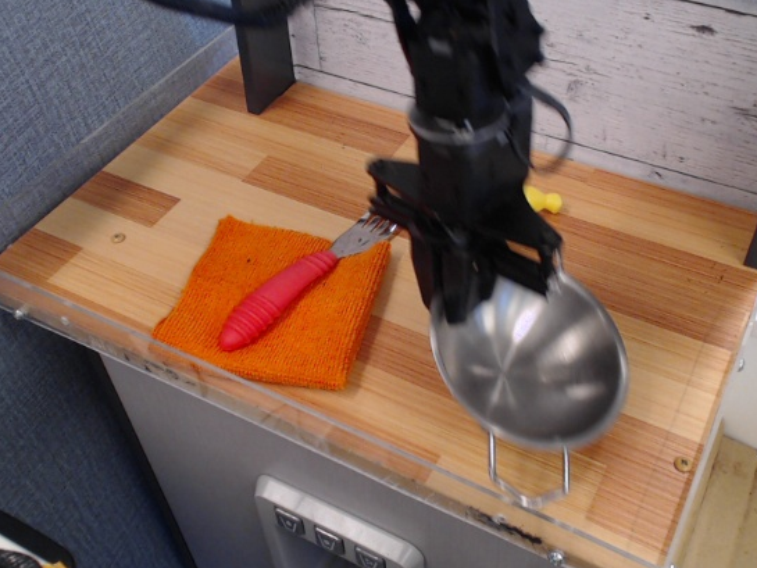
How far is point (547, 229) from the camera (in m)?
0.35
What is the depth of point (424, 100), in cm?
32.6
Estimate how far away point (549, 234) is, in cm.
34.4
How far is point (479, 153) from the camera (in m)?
0.33
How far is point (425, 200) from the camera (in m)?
0.36
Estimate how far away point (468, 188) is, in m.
0.34
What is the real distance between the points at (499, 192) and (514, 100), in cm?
4.0
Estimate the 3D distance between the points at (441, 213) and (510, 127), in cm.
4.6
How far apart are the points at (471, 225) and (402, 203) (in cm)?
5.4
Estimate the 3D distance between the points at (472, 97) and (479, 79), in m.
0.007
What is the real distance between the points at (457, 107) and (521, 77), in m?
0.03
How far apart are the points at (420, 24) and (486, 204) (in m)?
0.08
